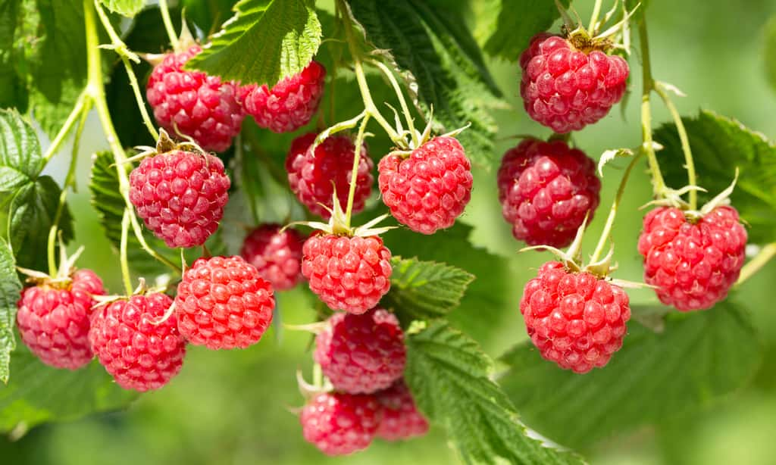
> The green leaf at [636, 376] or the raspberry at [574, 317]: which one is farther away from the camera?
Farther: the green leaf
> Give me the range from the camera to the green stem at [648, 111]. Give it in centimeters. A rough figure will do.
The green stem at [648, 111] sits about 27 cm away.
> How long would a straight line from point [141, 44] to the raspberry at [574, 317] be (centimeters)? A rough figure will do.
Estimated: 11 cm.
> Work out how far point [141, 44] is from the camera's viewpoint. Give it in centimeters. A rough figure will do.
It's 30 cm away.
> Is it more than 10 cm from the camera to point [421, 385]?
yes
